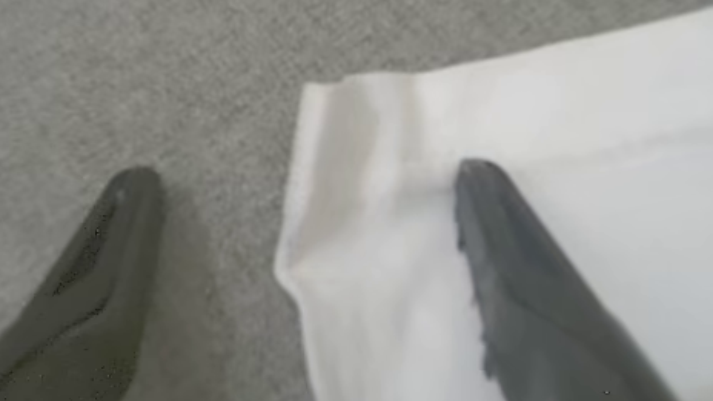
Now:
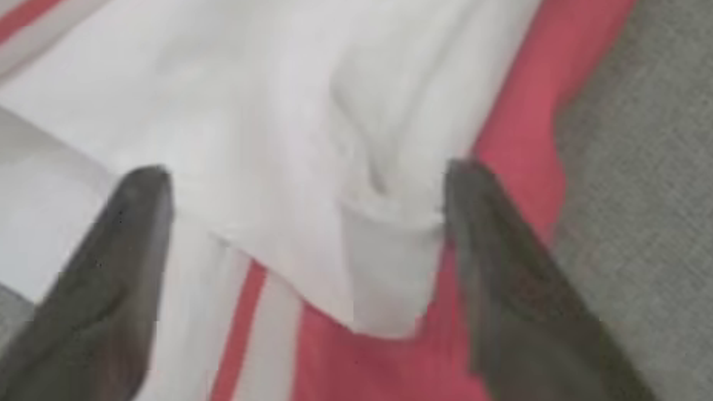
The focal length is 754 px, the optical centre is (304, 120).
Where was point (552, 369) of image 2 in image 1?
on the gripper
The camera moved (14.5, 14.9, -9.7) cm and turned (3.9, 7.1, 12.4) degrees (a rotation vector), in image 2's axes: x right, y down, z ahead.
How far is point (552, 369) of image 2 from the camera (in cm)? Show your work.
In image 1: it moves with the camera, so can't triangulate
Depth ~ 7.5 cm
